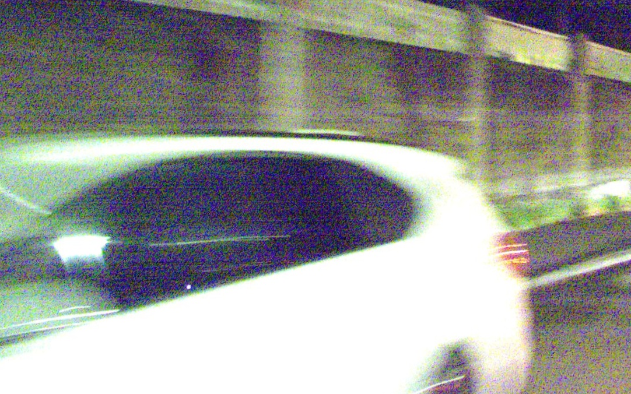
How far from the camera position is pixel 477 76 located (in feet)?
29.7

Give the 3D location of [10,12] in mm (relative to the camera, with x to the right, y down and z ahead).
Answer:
(-2619, -1525, 4891)

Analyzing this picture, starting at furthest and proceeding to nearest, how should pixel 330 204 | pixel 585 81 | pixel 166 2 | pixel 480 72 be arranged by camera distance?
pixel 585 81, pixel 480 72, pixel 166 2, pixel 330 204

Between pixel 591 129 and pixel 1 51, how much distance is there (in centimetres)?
1072

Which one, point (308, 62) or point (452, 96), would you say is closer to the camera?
point (308, 62)

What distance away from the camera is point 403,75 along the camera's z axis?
793cm

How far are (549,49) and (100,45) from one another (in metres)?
8.52

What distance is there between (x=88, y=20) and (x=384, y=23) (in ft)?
13.4

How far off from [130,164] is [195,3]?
15.2 ft

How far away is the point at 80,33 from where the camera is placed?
525 centimetres

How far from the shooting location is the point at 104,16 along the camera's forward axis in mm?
5375

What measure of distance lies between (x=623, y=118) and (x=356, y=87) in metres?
8.25

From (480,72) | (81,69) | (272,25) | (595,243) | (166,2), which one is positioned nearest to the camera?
(81,69)

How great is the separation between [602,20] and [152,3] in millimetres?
12464

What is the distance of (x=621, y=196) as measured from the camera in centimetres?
1249

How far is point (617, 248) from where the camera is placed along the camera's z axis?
8.09 metres

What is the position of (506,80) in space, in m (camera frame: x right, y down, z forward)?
(3.21, -1.89, 9.56)

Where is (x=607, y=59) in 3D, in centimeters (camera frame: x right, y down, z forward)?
(641, -292, 1242)

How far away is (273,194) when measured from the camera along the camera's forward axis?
315 cm

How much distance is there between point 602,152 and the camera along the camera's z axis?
471 inches

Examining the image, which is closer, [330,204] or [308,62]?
[330,204]

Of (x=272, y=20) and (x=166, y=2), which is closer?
(x=166, y=2)

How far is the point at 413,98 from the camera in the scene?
26.6 feet
